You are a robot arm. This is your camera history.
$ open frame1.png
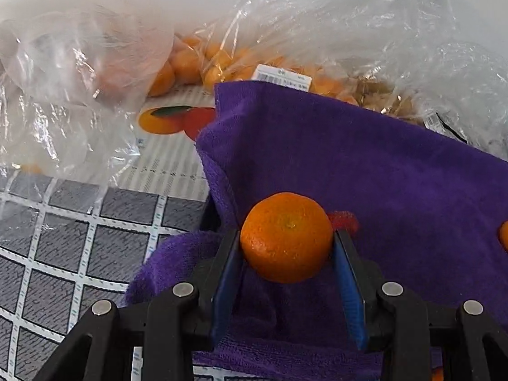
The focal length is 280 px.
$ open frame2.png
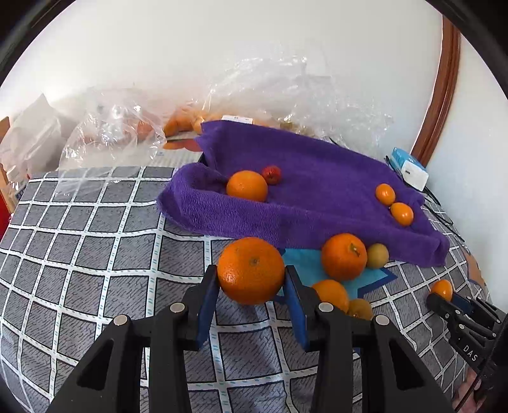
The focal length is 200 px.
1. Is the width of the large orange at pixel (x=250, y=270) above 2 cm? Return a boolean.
True
